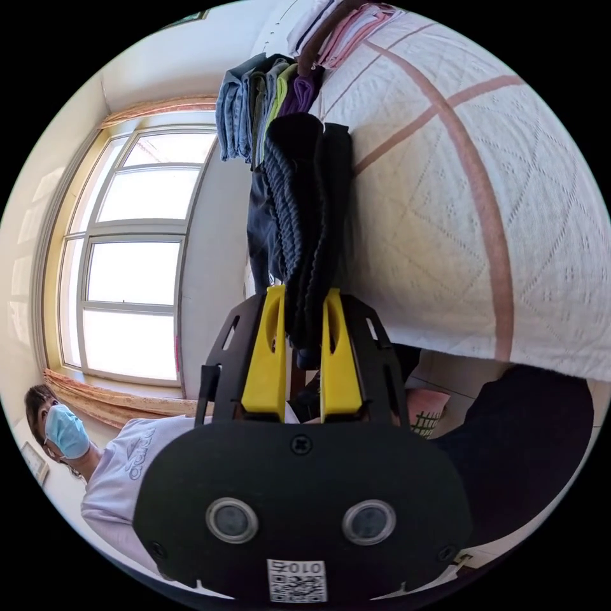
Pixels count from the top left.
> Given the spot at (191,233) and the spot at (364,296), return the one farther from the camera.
The spot at (191,233)
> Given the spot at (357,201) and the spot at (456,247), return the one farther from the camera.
The spot at (357,201)
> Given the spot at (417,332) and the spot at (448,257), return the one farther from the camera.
The spot at (417,332)
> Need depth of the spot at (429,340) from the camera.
About 0.140m
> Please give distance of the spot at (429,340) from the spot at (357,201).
About 0.147m
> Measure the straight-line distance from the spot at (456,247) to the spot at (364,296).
About 0.102m
